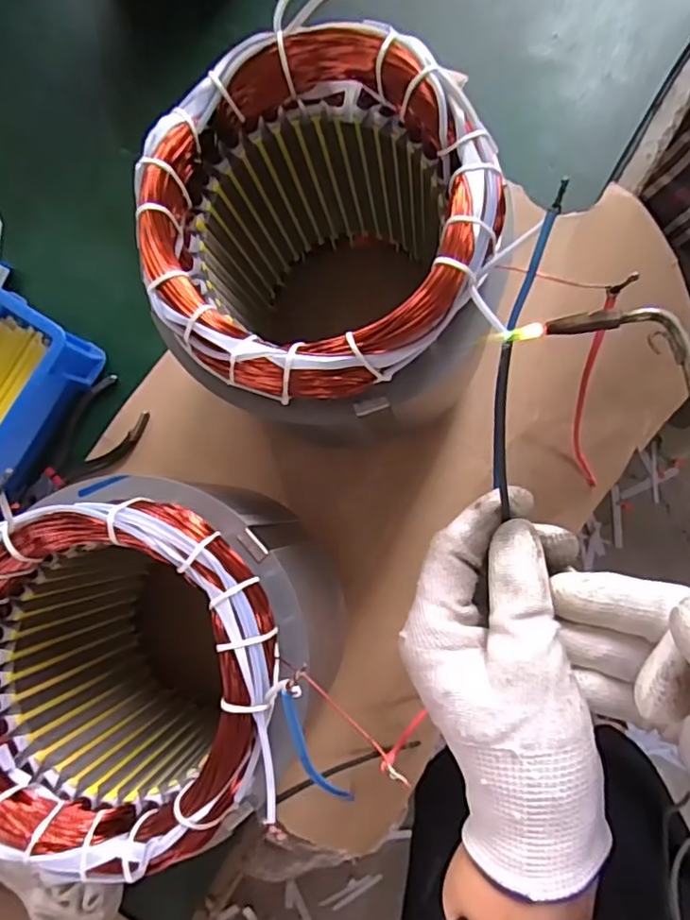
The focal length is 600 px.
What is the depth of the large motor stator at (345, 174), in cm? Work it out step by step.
Endpoints: (337, 21), (340, 436)
Real span ≈ 19.7 cm
Span in pixels = √((340 − 337)² + (436 − 21)²) = 415 px
Distance from the camera = focal length × real span ÷ span in pixels = 600 × 19.7 ÷ 415 = 28.5 cm
